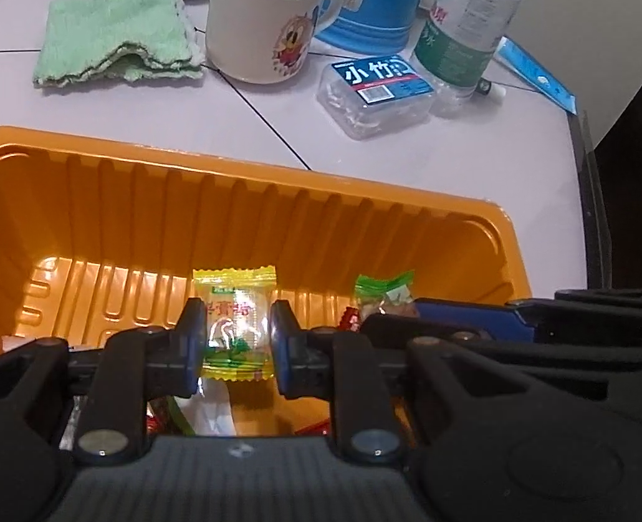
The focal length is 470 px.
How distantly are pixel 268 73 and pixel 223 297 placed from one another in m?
0.216

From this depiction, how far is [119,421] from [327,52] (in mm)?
386

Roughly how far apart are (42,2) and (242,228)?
0.332 m

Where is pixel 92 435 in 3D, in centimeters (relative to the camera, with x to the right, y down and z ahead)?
(-3.3, 2.8, 6.1)

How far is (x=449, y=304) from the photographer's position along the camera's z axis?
0.184 meters

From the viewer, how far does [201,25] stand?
352 mm

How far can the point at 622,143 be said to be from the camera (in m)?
0.970

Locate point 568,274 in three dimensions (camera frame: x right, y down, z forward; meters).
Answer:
(0.198, 0.016, 0.334)

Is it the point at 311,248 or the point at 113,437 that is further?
the point at 311,248

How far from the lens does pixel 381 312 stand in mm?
184

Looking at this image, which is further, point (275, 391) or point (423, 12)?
point (423, 12)

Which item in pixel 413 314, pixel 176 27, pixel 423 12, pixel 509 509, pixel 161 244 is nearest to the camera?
pixel 509 509

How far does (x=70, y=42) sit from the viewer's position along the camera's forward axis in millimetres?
278

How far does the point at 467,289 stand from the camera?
0.789ft

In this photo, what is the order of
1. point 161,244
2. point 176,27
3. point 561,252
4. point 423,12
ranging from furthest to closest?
point 423,12, point 561,252, point 176,27, point 161,244

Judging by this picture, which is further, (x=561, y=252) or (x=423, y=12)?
(x=423, y=12)

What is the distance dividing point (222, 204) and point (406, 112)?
198mm

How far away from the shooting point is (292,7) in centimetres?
27.1

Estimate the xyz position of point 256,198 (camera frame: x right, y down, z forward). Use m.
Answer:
(-0.029, -0.028, 0.207)

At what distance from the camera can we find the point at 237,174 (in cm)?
19.9

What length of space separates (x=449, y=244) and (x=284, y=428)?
125mm

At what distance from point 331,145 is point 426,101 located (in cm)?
9.3

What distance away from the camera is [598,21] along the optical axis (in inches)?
31.62
